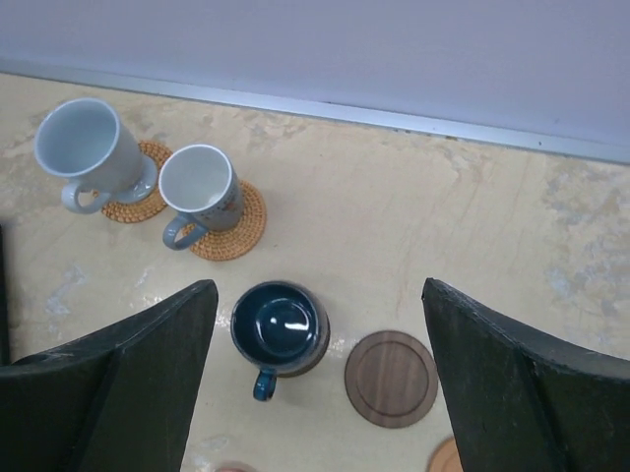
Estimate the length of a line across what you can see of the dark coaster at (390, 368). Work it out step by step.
True span ~ 9.0 cm
Opposite edges: (391, 330), (391, 428)
Apparent span = 428 - 330 = 98 px
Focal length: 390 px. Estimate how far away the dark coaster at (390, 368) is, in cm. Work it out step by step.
Distance from the camera = focal length * true span / apparent span = 390 * 9.0 / 98 = 35.8 cm
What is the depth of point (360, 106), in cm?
49.1
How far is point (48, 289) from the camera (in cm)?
43.2
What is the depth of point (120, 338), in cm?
8.8
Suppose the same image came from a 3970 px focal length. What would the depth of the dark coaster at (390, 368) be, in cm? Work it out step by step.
Distance from the camera = focal length * true span / apparent span = 3970 * 9.0 / 98 = 364.6 cm
